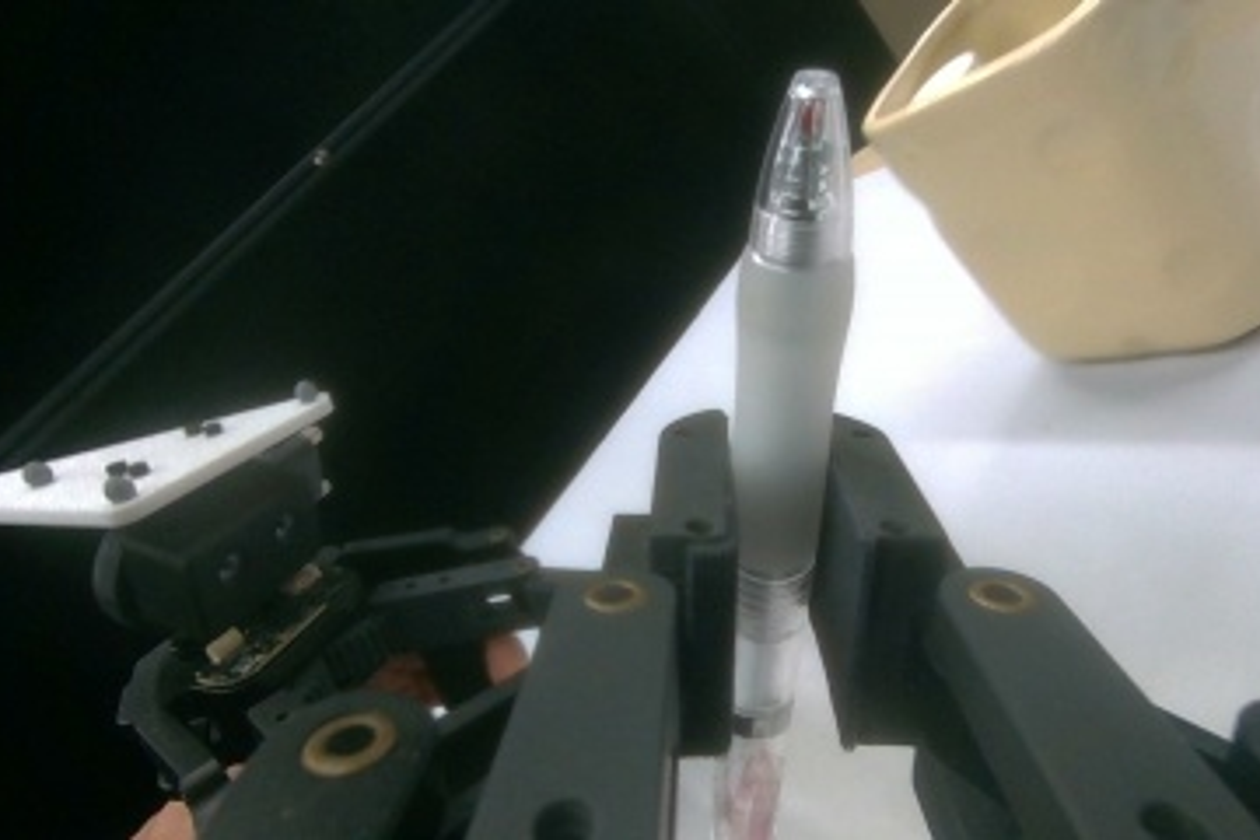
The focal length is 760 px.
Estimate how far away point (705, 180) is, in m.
1.447
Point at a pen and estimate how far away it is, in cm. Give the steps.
Pixel: (796, 334)
Edge pixels: (731, 452), (826, 457)
Apparent size = sqrt((826 - 731)^2 + (457 - 452)^2) = 95 px
True size ≈ 1.0 cm
Depth = focal length * true size / apparent size = 760 * 1.0 / 95 = 8.0 cm
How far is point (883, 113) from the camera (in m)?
0.235
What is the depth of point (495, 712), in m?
0.063
